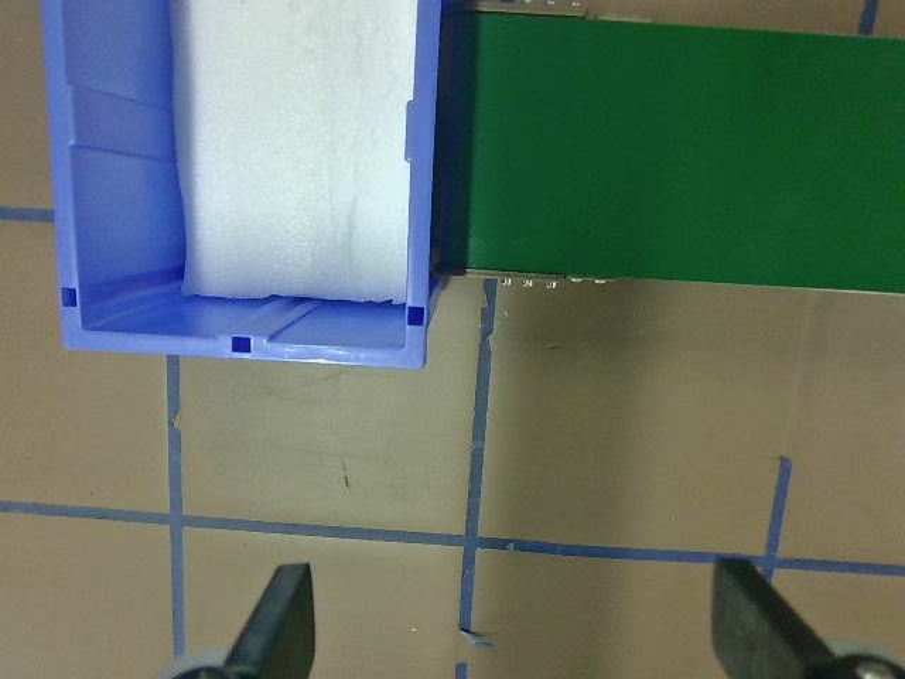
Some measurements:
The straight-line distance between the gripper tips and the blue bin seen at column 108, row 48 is 37 cm.
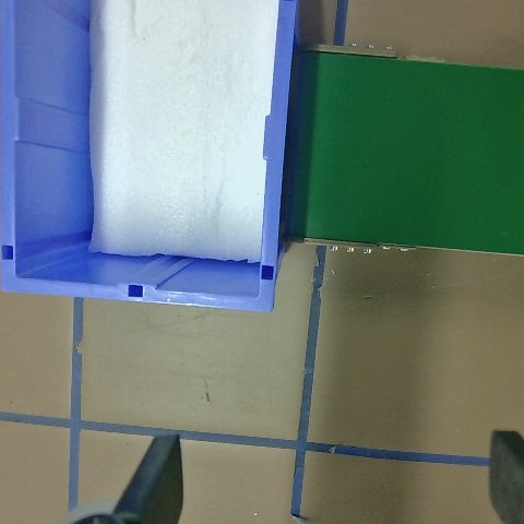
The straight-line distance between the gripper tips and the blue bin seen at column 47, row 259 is 33 cm.
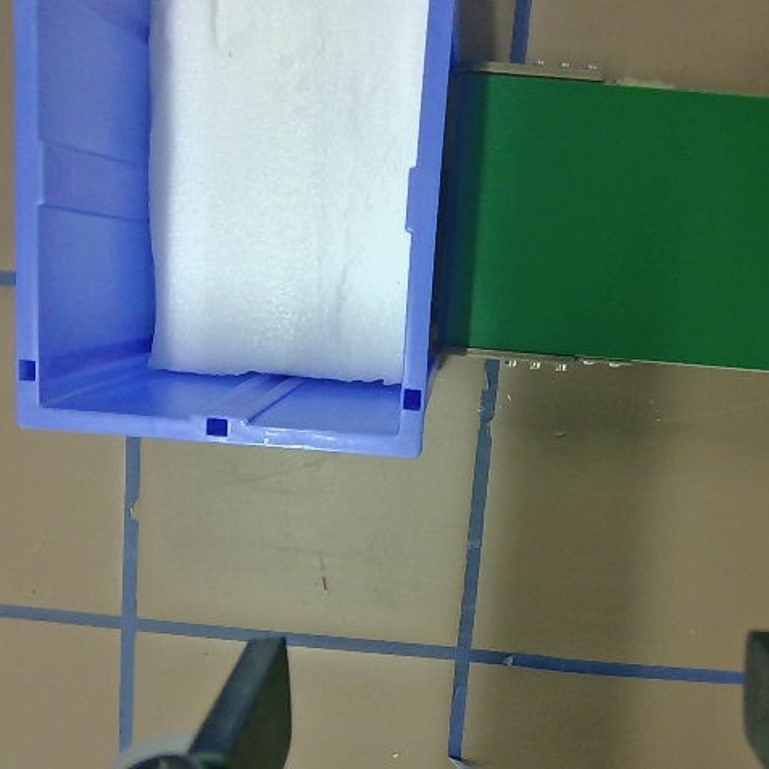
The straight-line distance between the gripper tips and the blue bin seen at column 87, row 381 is 33 cm.
